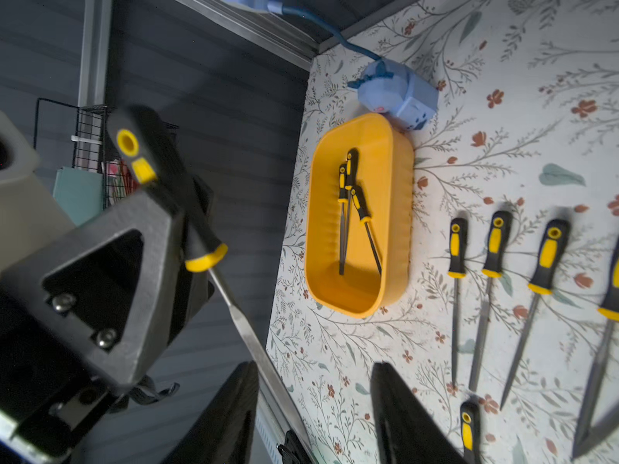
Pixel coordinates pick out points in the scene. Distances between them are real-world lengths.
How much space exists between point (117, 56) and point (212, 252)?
0.523 metres

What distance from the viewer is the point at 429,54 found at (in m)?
0.341

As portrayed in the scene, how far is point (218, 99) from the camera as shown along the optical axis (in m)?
0.533

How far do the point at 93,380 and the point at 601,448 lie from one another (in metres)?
0.341

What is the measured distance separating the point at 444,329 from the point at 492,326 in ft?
0.170

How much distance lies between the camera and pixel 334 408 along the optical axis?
44.2 cm

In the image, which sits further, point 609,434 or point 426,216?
point 426,216

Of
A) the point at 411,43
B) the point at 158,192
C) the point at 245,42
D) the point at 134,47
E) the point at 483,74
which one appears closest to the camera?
the point at 158,192

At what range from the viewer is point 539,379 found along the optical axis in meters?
0.228

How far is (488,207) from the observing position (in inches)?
10.71

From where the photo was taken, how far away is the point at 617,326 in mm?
194

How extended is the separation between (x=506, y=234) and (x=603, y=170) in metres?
0.082

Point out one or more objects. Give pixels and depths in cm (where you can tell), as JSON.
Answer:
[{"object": "blade", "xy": [253, 346]}, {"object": "blue plug block", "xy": [399, 96], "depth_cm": 29.5}]

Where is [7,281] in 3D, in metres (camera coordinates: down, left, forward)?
(0.018, 0.117, 0.105)

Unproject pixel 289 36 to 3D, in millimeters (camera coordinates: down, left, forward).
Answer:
(-404, 43, 571)

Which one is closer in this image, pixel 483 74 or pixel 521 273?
pixel 521 273

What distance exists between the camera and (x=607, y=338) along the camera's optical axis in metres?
0.194

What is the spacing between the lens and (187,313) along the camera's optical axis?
5.52 inches
